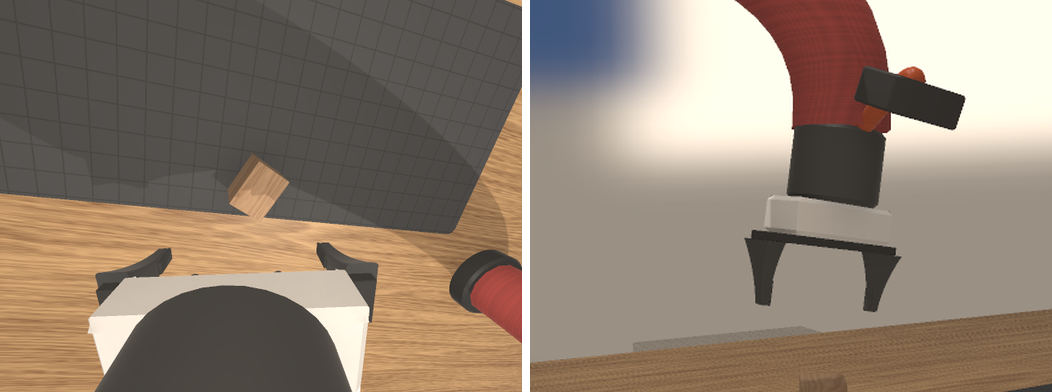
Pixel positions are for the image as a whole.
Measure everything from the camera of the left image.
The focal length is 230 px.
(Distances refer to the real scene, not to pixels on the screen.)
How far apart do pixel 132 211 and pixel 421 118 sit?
0.955ft

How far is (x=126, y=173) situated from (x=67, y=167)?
0.044 metres

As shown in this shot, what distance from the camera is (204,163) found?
20.5 centimetres

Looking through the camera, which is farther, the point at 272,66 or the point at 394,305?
the point at 394,305

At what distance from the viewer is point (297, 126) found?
0.208m

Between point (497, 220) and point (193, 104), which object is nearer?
point (193, 104)

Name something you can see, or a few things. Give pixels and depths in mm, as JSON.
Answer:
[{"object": "block", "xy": [256, 187], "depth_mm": 179}]

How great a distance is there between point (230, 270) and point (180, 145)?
0.456 ft

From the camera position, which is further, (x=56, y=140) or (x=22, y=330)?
(x=22, y=330)

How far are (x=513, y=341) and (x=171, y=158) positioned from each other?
61.0cm

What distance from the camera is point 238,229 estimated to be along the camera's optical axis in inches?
9.14

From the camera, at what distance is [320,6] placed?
0.180 m

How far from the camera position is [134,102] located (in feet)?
0.591

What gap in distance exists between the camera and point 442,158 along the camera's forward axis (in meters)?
0.245

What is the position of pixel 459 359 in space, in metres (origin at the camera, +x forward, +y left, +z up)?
(0.379, -0.329, -0.271)

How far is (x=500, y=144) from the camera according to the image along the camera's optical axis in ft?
0.830

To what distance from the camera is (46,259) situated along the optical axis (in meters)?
0.209

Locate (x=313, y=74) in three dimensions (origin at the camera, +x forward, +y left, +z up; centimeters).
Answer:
(19.6, -4.5, 10.4)
